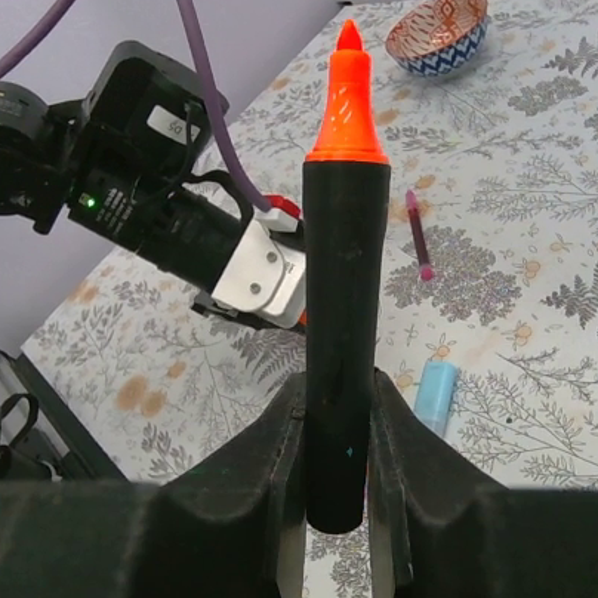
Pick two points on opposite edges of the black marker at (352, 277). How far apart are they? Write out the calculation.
Actual span: about 1.4 cm
Opposite edges: (307, 277), (379, 277)
Apparent span = 379 - 307 = 72 px
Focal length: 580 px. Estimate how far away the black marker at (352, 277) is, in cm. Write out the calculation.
Depth = focal length * actual span / apparent span = 580 * 1.4 / 72 = 11.3 cm
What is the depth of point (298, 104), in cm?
78.9
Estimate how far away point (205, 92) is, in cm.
33.1
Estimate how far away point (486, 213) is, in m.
0.50
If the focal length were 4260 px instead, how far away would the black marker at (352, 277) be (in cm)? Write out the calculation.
Depth = focal length * actual span / apparent span = 4260 * 1.4 / 72 = 82.8 cm
